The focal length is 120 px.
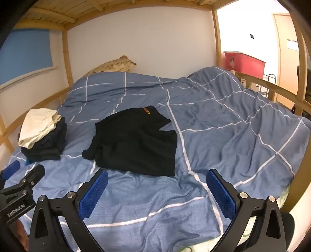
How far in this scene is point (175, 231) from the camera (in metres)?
0.16

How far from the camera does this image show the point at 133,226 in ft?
0.56

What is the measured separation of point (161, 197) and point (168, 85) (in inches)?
38.95

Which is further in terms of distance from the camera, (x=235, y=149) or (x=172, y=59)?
(x=172, y=59)

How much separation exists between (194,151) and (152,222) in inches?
9.30

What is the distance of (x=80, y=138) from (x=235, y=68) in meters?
1.50

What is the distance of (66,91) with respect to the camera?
1063 mm

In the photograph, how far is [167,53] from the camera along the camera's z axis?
1109mm

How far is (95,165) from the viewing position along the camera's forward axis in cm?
33.0

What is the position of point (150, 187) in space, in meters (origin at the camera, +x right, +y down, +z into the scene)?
(-0.016, 0.124, 0.257)

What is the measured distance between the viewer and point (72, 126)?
0.55 metres

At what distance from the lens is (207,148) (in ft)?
1.12

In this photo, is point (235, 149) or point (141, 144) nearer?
point (235, 149)

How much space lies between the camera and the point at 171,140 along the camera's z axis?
0.39 metres

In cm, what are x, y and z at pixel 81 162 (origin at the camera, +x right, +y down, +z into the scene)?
(-25.3, 9.9, 33.4)

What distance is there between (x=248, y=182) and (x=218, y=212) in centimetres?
10.9

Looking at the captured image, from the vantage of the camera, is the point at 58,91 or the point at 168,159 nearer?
the point at 168,159
